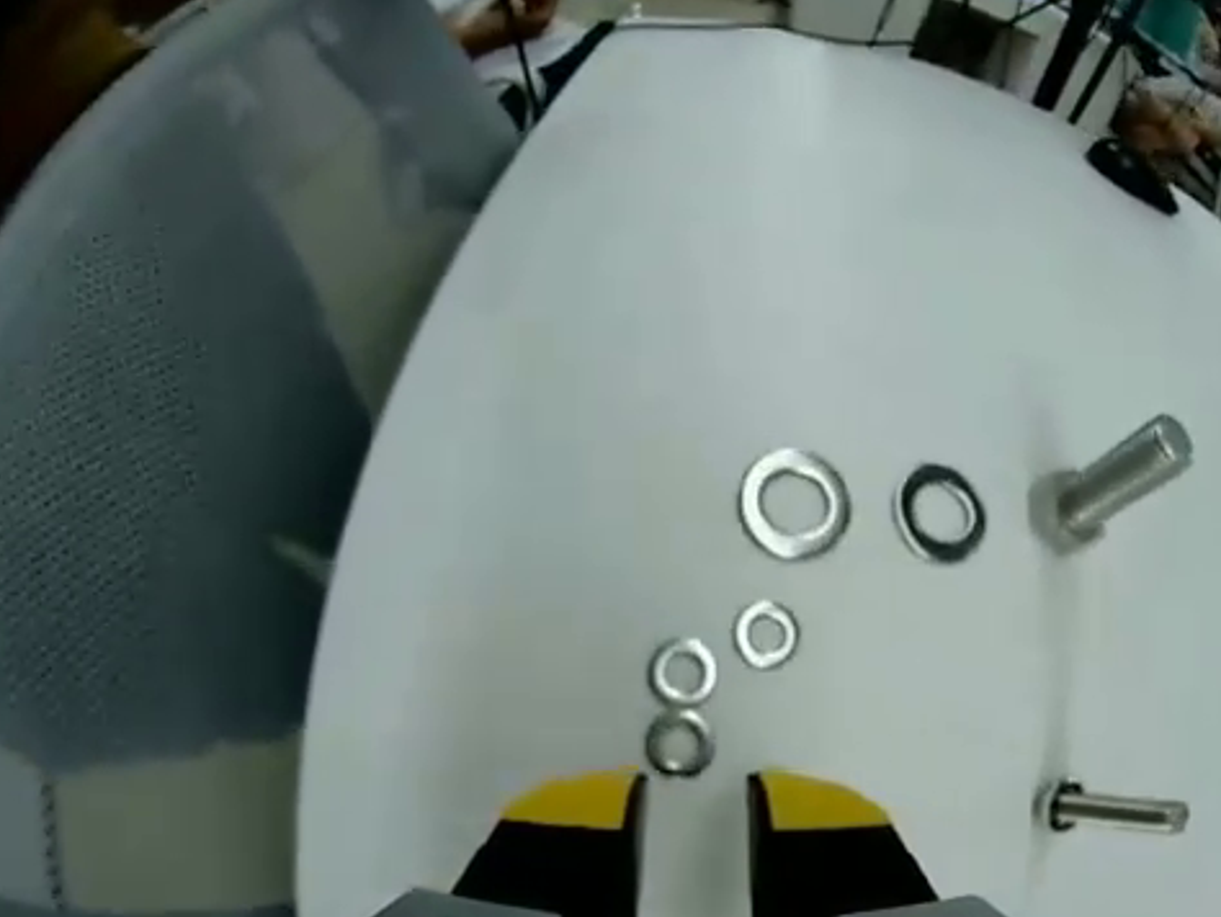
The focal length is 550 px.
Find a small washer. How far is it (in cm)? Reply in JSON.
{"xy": [766, 658], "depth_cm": 15.3}
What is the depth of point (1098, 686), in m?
0.149
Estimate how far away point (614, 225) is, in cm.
20.9
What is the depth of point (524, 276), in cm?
19.9
